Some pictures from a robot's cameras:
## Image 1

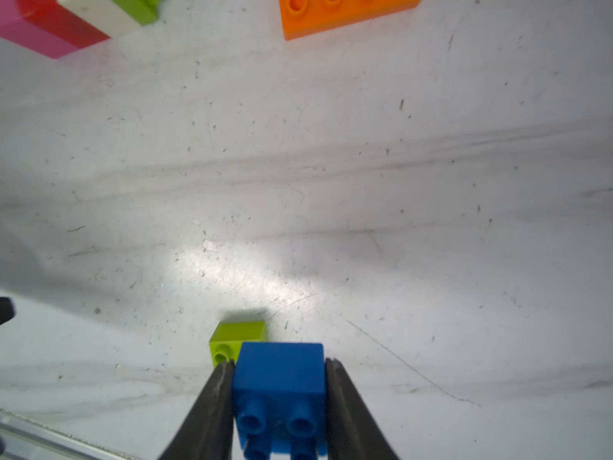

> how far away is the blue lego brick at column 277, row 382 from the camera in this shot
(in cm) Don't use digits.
Eight centimetres
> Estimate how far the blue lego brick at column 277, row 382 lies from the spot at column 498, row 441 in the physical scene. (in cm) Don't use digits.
Eighteen centimetres
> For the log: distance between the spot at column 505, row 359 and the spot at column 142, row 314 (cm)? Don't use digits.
Twenty-three centimetres
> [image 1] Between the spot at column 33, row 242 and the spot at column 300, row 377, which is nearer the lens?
The spot at column 300, row 377
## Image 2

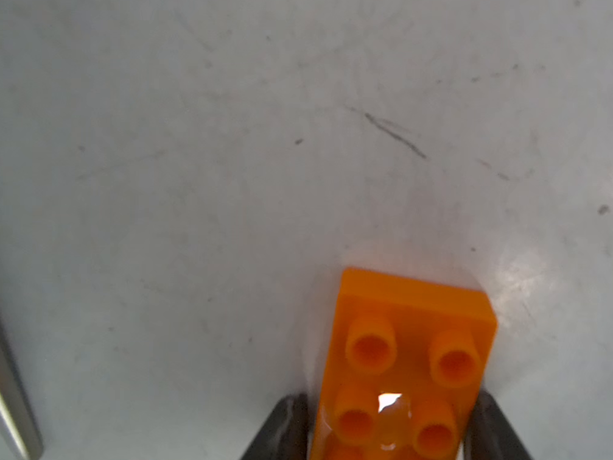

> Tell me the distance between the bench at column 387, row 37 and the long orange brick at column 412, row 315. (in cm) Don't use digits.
Five centimetres
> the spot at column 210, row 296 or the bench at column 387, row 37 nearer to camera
The bench at column 387, row 37
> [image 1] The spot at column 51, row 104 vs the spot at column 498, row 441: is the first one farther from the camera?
No
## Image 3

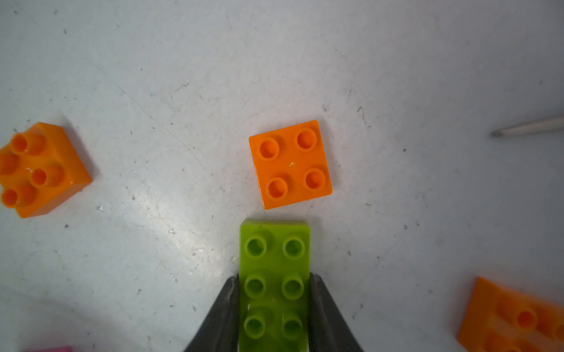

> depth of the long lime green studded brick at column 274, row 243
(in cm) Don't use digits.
Eight centimetres
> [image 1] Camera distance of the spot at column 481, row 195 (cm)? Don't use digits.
Fifteen centimetres
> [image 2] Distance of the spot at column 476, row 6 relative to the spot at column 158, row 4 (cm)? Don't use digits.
Six centimetres
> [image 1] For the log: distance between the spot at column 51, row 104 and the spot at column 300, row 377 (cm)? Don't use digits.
Nineteen centimetres
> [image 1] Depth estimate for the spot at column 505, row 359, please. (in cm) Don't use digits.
Seventeen centimetres
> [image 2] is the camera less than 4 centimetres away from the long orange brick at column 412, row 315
No
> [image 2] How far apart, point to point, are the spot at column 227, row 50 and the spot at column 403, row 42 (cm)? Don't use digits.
Three centimetres
